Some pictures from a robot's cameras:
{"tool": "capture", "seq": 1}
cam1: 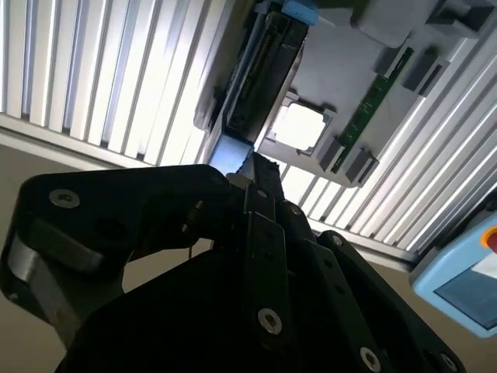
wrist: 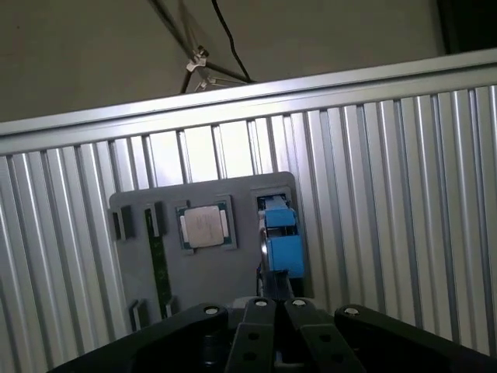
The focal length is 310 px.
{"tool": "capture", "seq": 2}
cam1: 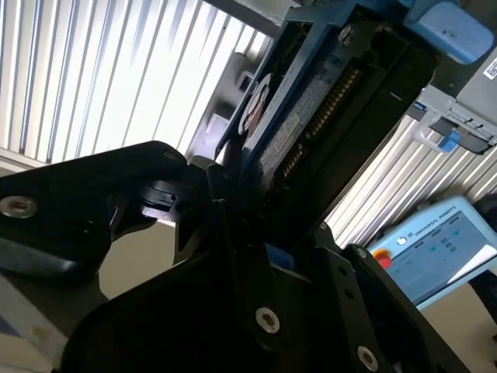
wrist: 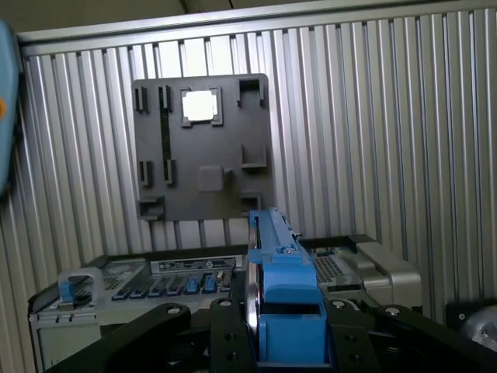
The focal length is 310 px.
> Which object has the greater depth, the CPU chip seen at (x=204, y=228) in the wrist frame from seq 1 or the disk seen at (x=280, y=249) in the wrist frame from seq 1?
the CPU chip
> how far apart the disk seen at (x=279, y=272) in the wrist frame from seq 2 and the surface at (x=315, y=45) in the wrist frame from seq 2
44.2 centimetres
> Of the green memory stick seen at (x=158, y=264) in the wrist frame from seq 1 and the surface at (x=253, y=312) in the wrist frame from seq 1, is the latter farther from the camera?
no
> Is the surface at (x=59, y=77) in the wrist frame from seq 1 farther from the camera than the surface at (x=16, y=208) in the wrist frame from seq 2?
yes
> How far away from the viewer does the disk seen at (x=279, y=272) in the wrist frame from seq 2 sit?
11.5 centimetres
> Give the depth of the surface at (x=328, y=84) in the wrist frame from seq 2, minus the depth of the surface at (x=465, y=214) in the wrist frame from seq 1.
13.1 centimetres
